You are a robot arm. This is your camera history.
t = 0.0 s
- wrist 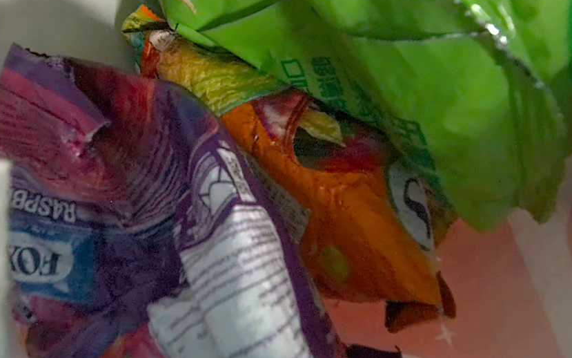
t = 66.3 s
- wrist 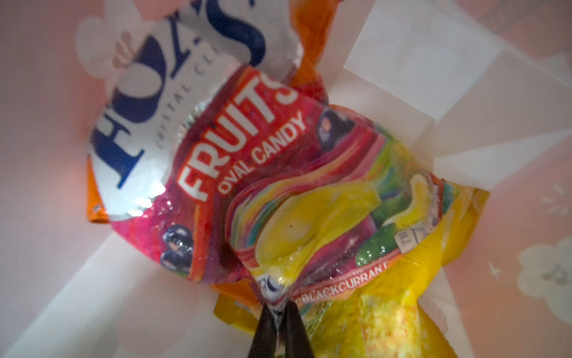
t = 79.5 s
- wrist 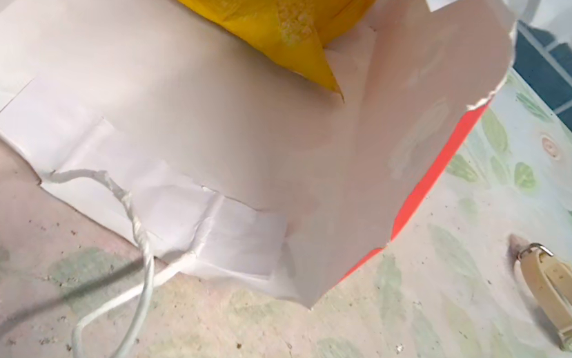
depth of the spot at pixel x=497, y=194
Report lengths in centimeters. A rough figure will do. 42
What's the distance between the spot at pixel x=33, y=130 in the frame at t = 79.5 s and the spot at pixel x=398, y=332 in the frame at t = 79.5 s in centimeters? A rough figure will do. 23
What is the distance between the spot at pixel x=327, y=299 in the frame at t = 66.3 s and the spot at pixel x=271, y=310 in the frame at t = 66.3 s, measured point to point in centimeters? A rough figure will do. 3
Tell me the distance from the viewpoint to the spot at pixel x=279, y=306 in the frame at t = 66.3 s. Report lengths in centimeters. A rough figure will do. 8
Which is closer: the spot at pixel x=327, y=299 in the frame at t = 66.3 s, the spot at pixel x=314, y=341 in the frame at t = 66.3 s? spot at pixel x=327, y=299 in the frame at t = 66.3 s
